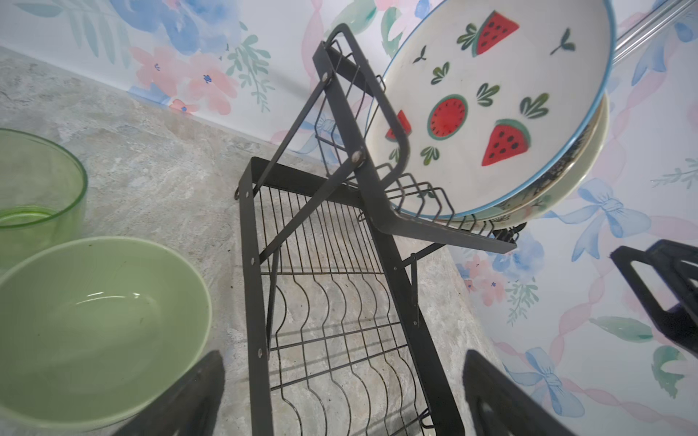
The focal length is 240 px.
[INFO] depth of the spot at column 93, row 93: 13 in
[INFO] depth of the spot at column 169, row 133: 15 in
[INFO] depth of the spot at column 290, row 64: 17 in
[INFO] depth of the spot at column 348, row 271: 17 in
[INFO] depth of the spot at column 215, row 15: 14 in
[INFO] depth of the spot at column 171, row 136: 15 in
